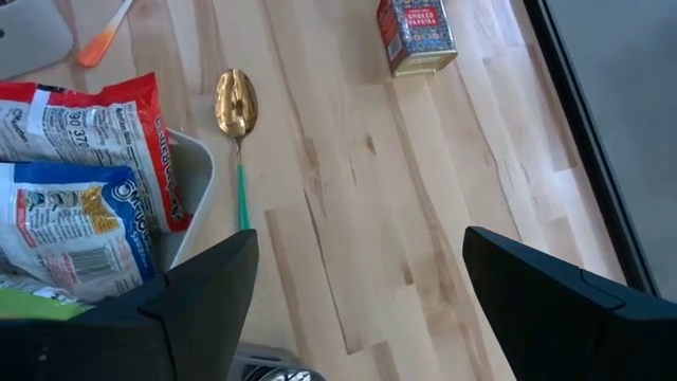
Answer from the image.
[request] I'm trying to tell which is farther from the camera, the spot at pixel (474, 169) or the spot at pixel (171, 90).
[reply] The spot at pixel (474, 169)
[request] Quick one: the green handle at (241, 198) nearer the lens than the spot at pixel (128, 182)?
[reply] No
[request] Could you estimate how far the small red tin at (415, 35) is from the camera?
[reply] 14.2 in
[request] What's the distance between the small red tin at (415, 35) and the spot at pixel (171, 90)?
[reply] 10.0 in
[request] What distance separates the spot at pixel (116, 252) from the camera?
[reply] 9.5 in
[request] What's the distance to the spot at pixel (232, 153) from the camera position?
[reply] 13.4 in
